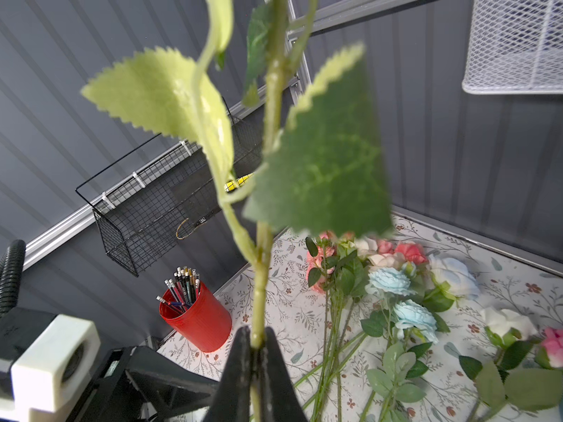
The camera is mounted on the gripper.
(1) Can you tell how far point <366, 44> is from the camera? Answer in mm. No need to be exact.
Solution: It's roughly 501 mm from the lens.
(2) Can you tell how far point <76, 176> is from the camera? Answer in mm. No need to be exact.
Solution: It's roughly 433 mm from the lens.
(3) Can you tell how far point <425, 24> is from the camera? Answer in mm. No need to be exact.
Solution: It's roughly 416 mm from the lens.
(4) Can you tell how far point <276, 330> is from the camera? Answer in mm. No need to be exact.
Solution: It's roughly 555 mm from the lens.
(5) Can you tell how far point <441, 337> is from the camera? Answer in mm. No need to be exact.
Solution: It's roughly 459 mm from the lens.
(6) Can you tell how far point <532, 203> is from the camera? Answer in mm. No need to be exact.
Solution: It's roughly 475 mm from the lens.
